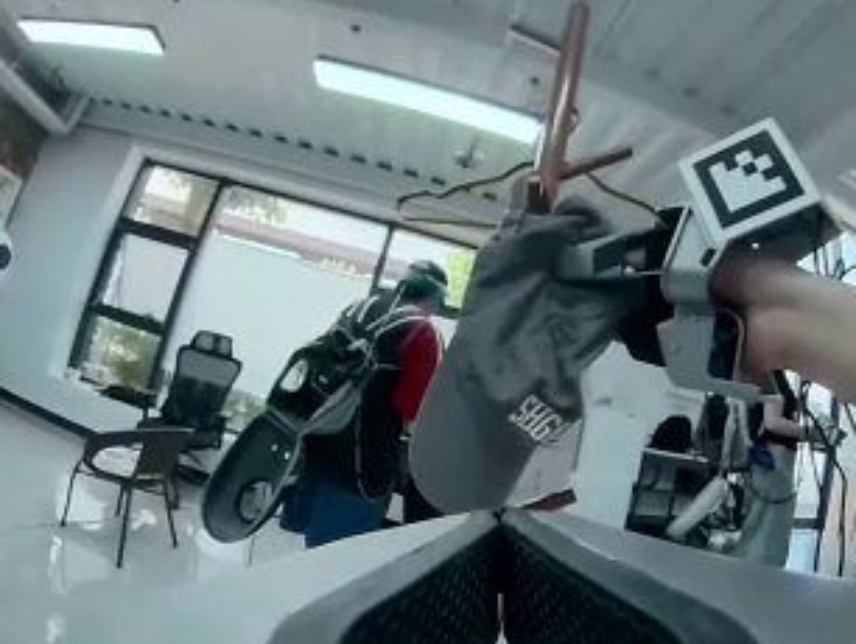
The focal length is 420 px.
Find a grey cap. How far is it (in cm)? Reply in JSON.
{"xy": [504, 393], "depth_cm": 31.2}
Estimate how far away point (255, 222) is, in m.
3.581
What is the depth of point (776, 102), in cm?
186.3
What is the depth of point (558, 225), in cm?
34.1
